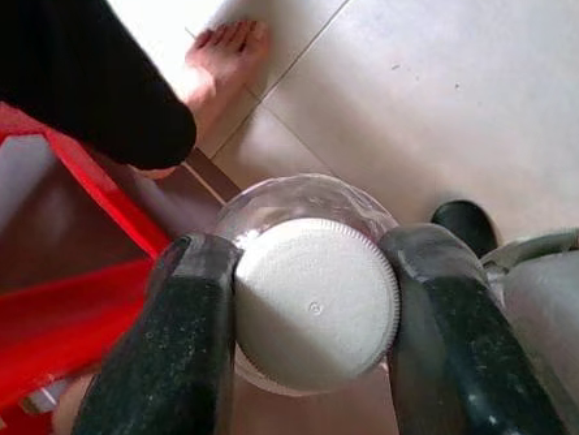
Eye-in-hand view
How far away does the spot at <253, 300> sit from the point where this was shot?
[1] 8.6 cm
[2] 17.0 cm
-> [1]
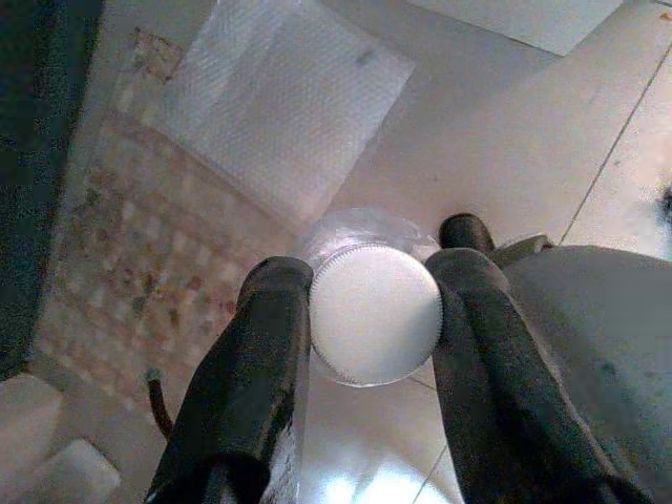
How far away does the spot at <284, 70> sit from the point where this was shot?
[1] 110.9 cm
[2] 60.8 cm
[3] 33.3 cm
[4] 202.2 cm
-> [2]
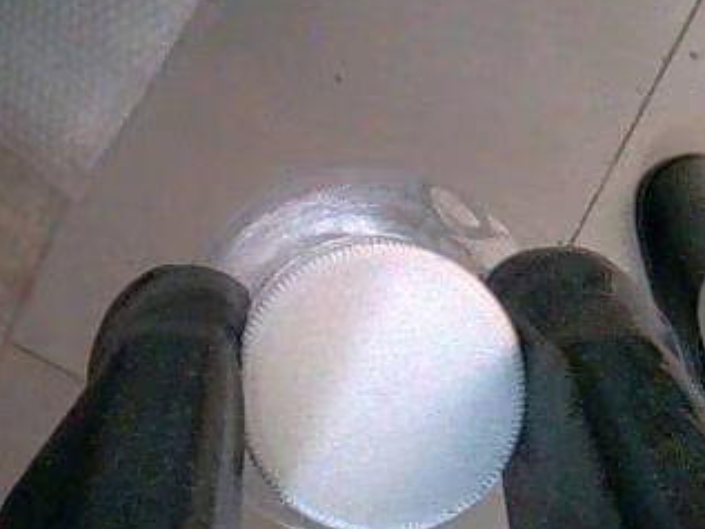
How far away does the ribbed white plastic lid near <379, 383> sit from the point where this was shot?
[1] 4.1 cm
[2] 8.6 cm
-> [2]
